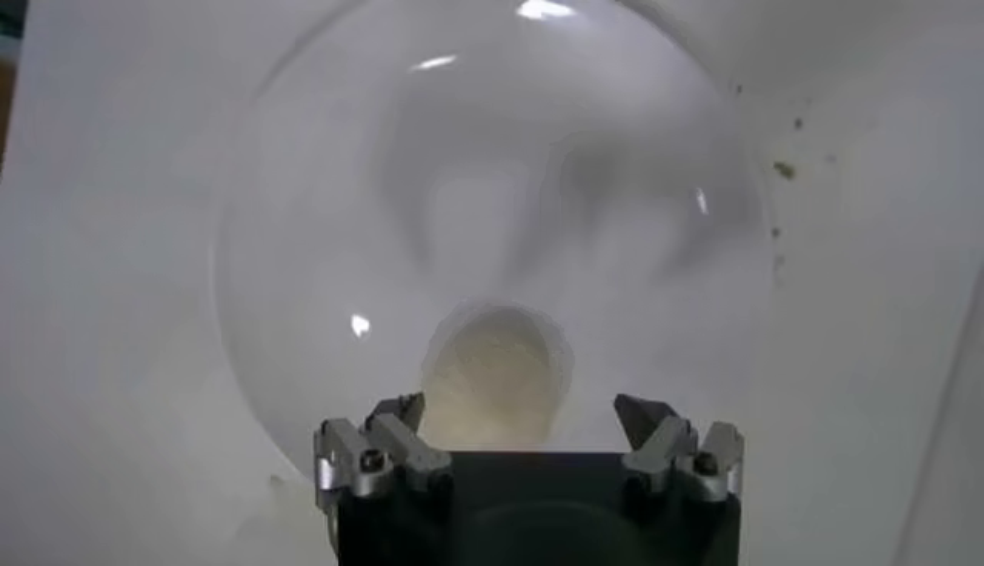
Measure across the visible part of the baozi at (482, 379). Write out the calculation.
Real size: about 8.4 cm
Edges: (423, 379), (560, 379)
Size in pixels = 560 - 423 = 137 px
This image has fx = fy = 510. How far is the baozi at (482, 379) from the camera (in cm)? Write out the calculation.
Depth = focal length * real size / size in pixels = 510 * 8.4 / 137 = 31.3 cm
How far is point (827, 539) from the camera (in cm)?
35.4
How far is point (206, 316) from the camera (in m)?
0.30
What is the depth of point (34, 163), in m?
0.29
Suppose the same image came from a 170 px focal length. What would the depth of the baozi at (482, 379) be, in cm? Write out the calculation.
Depth = focal length * real size / size in pixels = 170 * 8.4 / 137 = 10.4 cm
